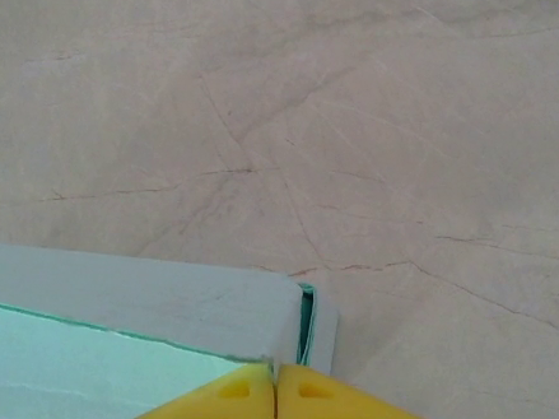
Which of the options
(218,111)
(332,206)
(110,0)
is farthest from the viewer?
(110,0)

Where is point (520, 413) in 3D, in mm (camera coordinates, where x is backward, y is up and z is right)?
(-192, -78, 92)

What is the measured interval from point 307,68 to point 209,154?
2.51 inches

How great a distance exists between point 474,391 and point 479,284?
42mm

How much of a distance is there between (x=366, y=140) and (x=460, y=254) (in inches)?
2.54

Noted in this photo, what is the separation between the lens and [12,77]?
27.0 centimetres

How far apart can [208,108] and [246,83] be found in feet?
0.074

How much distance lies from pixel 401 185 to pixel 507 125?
53 mm

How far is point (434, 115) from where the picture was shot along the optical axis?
0.227 metres

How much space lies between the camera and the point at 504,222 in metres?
0.211

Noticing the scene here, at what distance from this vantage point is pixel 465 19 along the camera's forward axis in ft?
0.776

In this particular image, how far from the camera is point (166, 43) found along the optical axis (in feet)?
0.852

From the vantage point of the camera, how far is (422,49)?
9.30 inches

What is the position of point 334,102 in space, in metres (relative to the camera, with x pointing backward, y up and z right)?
(-0.236, 0.051, 0.026)

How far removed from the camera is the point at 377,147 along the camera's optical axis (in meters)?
0.228

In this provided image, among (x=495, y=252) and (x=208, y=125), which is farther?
(x=208, y=125)

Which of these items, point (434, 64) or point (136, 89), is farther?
point (136, 89)

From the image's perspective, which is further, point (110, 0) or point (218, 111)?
point (110, 0)

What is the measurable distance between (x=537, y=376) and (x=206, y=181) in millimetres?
161

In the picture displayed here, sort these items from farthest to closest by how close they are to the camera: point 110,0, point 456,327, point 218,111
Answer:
point 110,0
point 218,111
point 456,327

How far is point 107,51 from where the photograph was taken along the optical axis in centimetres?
26.5

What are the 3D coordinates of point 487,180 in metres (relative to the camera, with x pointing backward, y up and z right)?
(-0.216, 0.013, 0.089)

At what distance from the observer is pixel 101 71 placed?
262mm
